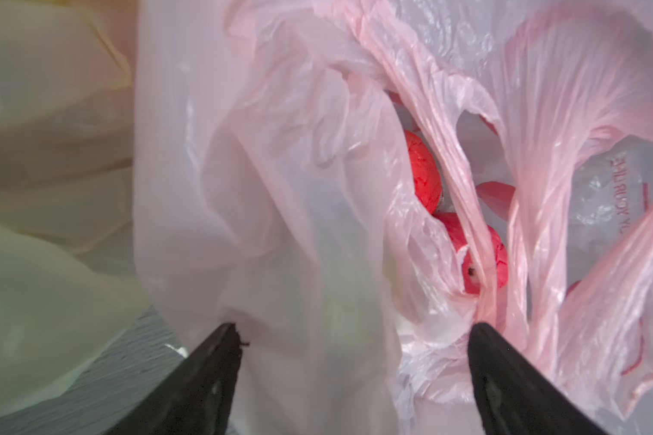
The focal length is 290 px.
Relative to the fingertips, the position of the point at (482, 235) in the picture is higher.
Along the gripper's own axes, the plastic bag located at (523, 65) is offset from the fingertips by 67 millimetres to the right, 75 millimetres up and 54 millimetres forward.
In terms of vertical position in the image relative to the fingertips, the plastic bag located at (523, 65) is further up.
